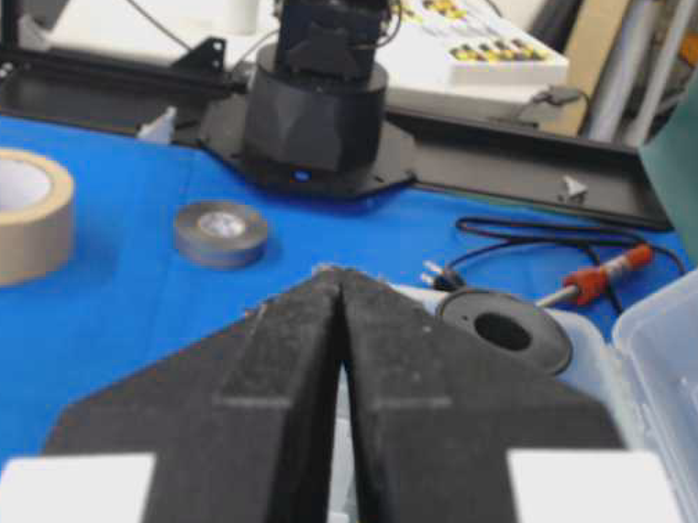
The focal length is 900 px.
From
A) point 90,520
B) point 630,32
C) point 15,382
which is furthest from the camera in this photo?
point 630,32

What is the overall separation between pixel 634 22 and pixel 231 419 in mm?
2671

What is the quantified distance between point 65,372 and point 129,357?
40mm

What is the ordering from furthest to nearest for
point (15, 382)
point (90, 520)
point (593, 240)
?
1. point (593, 240)
2. point (15, 382)
3. point (90, 520)

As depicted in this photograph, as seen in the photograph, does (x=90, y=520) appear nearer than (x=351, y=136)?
Yes

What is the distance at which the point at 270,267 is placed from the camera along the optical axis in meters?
0.680

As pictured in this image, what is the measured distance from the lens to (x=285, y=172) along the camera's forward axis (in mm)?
791

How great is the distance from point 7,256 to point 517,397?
577mm

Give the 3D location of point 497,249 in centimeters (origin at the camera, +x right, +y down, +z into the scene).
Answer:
(12.1, -1.0, 73.2)

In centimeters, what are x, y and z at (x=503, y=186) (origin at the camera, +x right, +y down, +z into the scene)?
(14.4, -7.0, 83.9)

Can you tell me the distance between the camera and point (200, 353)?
107 mm

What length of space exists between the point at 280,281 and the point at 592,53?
6.806 ft

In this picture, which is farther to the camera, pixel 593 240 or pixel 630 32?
pixel 630 32

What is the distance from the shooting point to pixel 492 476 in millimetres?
79

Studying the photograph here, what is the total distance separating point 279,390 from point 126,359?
1.640 feet

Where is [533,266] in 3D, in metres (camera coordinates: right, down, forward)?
(0.146, 0.004, 0.713)

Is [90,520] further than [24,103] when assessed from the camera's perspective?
No

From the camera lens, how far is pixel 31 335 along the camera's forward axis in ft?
1.922

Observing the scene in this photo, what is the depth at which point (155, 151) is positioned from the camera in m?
0.835

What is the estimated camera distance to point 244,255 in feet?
2.199

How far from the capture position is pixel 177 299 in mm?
633

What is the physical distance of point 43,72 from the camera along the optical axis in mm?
980

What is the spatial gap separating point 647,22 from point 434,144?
6.132 feet
